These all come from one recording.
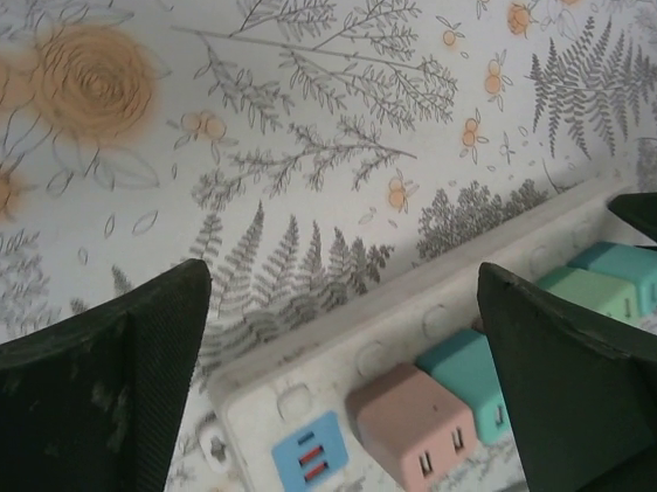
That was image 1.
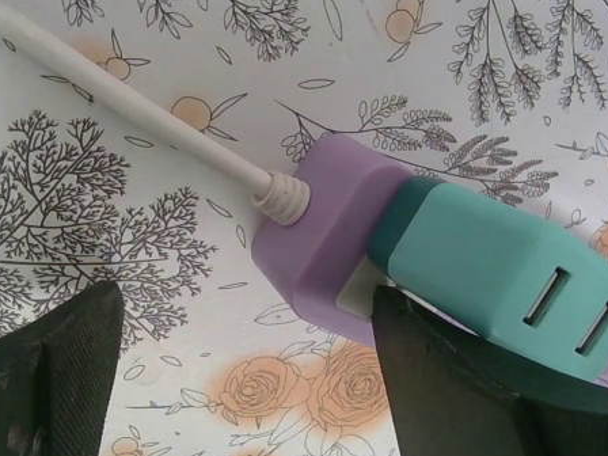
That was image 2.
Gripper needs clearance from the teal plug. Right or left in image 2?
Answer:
Left.
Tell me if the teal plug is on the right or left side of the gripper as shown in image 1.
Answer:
Right.
